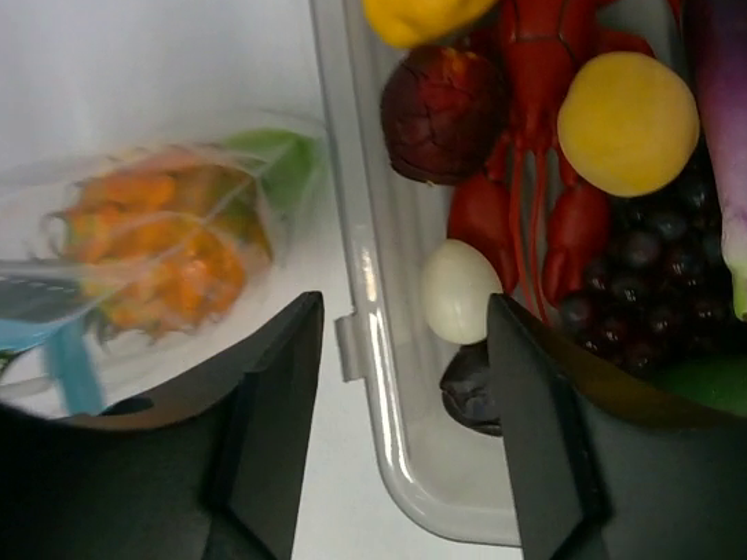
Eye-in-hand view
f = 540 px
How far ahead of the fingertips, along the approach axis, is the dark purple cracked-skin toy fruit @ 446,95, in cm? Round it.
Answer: 13 centimeters
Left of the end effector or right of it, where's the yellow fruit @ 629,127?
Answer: Right
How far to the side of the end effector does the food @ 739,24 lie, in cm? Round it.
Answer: Right by 15 centimeters
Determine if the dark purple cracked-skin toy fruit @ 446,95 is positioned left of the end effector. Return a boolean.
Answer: False
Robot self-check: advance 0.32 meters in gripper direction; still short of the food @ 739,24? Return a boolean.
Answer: False
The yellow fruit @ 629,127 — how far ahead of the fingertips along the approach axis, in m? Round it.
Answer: 0.11 meters
